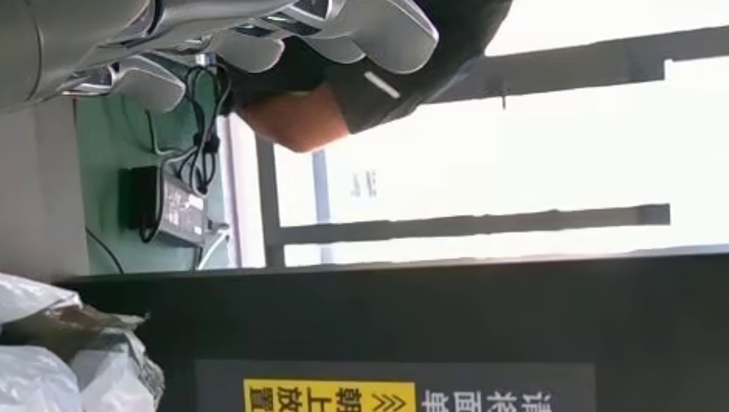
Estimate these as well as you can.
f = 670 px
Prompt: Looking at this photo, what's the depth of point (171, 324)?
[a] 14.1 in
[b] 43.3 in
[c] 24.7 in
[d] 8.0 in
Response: a

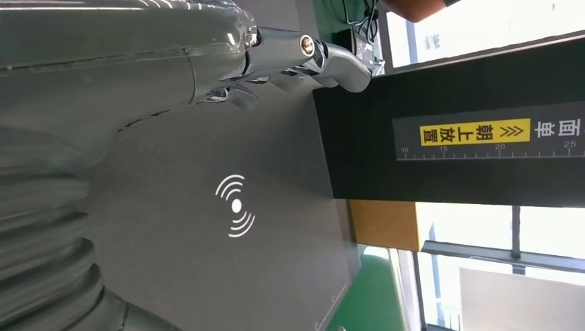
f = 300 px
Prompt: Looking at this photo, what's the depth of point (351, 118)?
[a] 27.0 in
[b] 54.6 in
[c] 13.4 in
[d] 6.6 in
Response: c

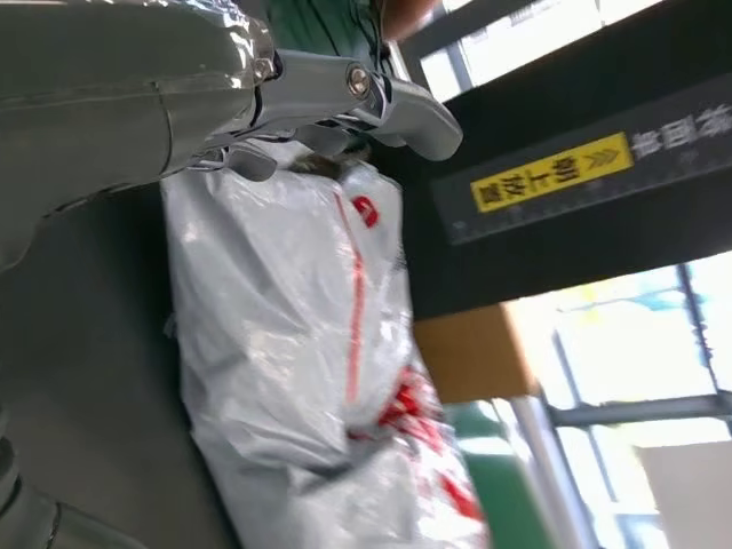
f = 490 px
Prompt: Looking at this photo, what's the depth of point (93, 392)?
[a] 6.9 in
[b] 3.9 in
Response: a

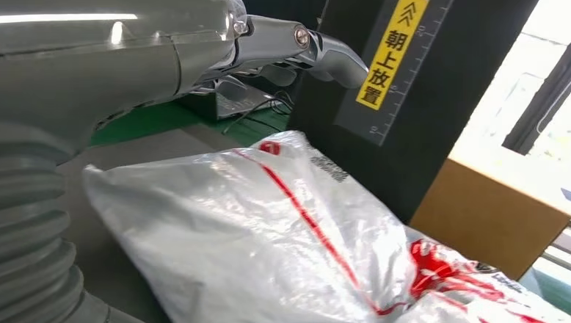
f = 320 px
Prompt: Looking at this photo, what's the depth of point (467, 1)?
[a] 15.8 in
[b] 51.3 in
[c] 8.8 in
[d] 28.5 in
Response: c

